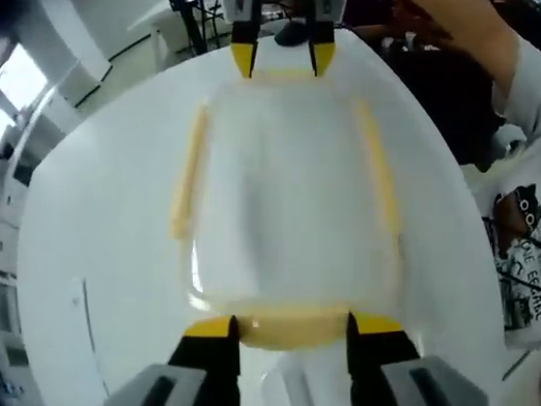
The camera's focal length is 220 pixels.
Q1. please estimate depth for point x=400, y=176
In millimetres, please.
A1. 206

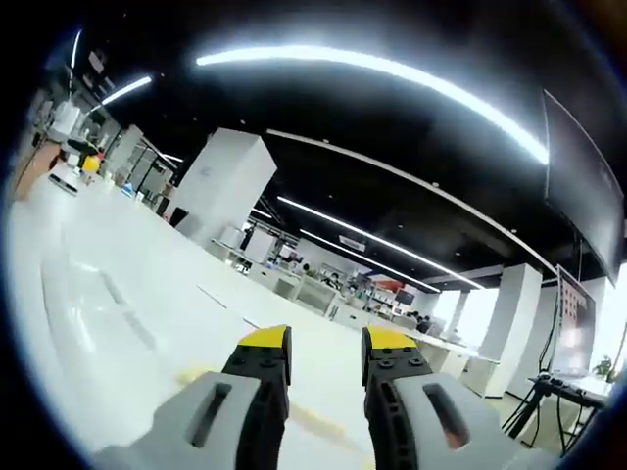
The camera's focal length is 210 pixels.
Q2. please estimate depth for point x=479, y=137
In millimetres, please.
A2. 1529

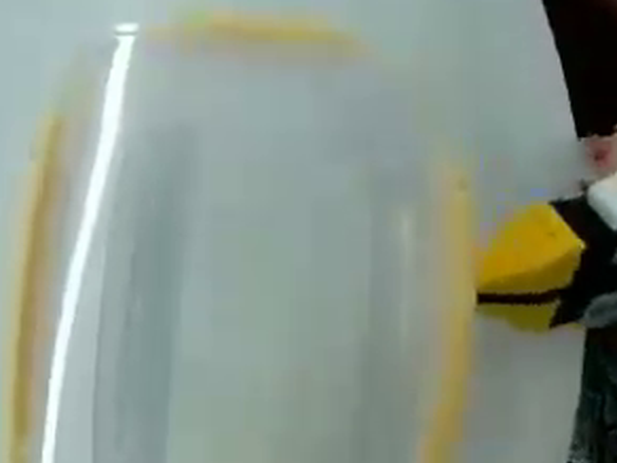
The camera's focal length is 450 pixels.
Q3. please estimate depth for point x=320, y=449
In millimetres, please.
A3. 184

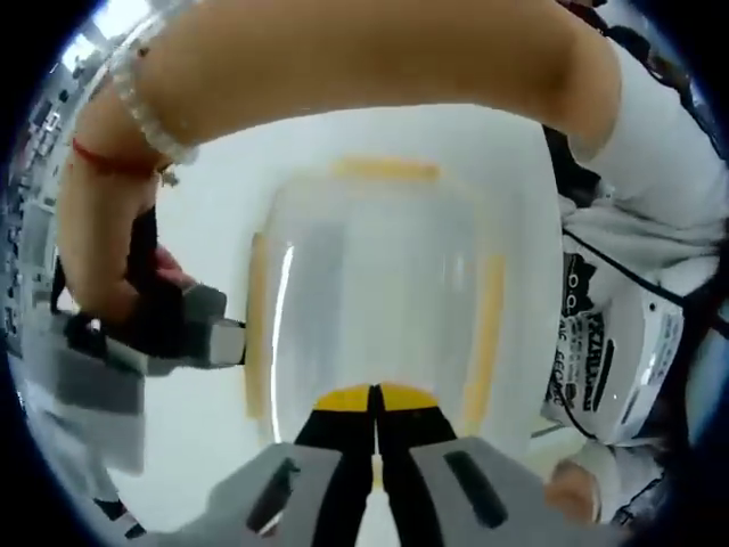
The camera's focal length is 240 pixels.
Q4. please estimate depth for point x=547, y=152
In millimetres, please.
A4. 211

